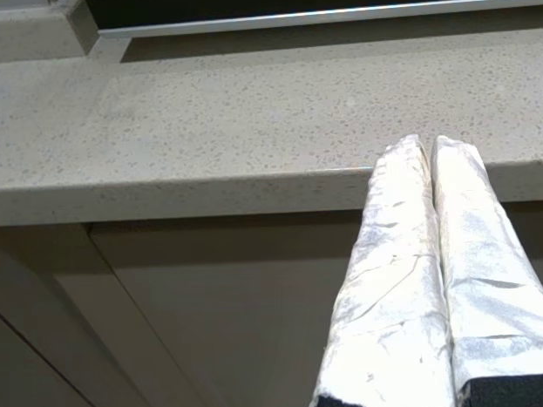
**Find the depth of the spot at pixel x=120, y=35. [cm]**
50.2 centimetres.

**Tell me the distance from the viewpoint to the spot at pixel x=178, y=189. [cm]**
41.2 centimetres.

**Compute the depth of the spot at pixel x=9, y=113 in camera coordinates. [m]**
0.507 metres.

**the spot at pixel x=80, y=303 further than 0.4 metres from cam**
Yes.

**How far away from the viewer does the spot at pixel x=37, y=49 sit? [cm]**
55.6 centimetres.

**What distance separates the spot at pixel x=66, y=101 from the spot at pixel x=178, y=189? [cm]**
15.5 centimetres.

